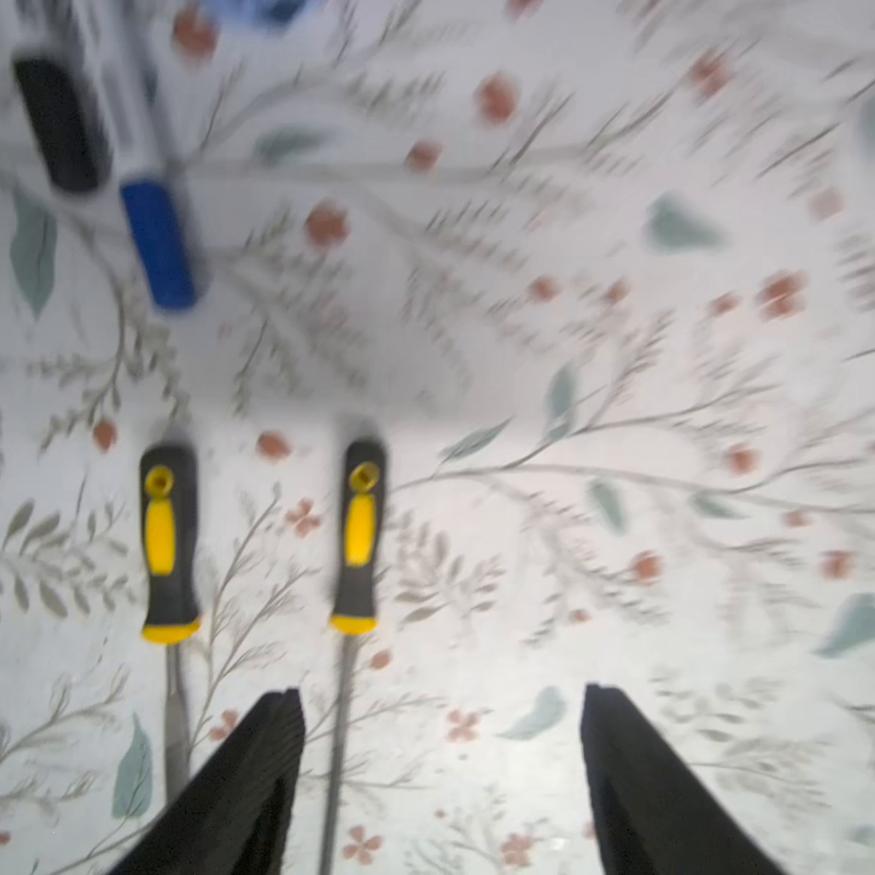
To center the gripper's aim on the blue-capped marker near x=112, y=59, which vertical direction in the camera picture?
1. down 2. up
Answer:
2
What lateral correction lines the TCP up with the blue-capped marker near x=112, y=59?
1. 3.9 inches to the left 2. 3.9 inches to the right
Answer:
1
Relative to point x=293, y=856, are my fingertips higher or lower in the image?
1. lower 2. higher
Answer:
2
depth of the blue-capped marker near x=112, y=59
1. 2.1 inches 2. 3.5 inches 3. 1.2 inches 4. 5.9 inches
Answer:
4
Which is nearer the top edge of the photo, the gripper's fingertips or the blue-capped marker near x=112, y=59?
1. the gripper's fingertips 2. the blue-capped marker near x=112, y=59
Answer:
2
